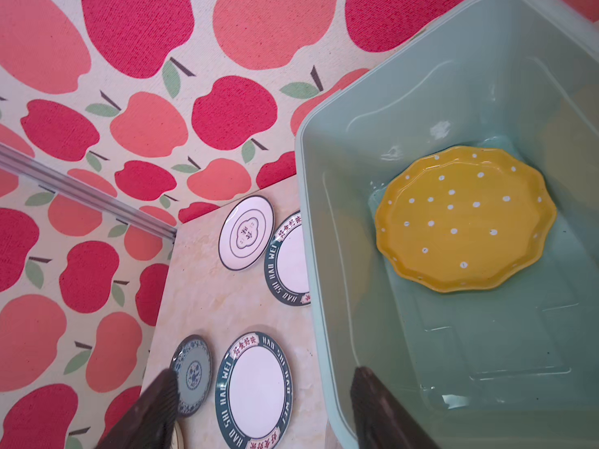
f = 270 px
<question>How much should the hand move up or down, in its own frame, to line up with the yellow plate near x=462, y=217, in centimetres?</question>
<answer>The gripper should go 6.6 cm down.</answer>
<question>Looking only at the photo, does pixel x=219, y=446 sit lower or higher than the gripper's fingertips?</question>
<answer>Pixel x=219, y=446 is lower in the photo.</answer>
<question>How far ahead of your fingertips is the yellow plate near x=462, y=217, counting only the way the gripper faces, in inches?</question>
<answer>Roughly 10.4 in ahead of the tips.</answer>
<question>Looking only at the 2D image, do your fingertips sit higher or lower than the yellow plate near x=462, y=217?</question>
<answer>In the 2D image, the fingertips appear lower than the yellow plate near x=462, y=217.</answer>
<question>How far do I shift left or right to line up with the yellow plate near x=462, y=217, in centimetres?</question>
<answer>26.6 cm to the right, more or less.</answer>
